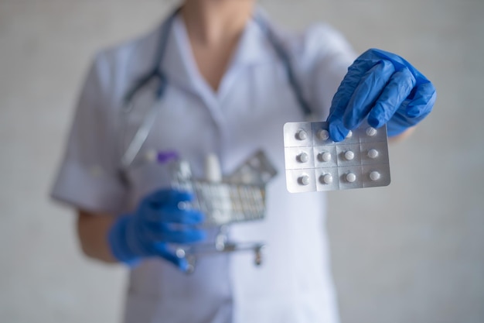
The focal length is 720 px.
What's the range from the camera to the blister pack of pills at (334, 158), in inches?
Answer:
23.7
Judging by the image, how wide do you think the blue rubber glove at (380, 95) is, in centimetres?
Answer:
9.4
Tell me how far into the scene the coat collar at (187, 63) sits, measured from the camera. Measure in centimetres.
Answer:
109.4
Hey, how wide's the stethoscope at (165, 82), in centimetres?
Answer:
14.8
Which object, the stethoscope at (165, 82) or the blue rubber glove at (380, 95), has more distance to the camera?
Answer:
stethoscope
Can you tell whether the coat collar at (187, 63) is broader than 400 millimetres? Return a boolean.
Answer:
false
